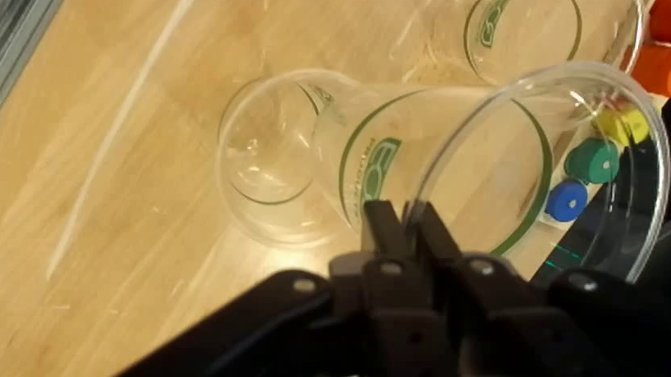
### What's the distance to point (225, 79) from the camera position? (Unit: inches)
14.8 in.

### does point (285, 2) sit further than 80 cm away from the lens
nope

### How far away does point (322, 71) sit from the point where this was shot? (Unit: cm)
Roughly 40.3 cm from the viewpoint.

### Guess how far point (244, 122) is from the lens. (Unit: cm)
Approximately 39.1 cm.

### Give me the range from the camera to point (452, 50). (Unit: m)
Close to 0.442 m.

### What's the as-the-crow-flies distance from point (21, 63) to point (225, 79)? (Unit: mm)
Approximately 118 mm.

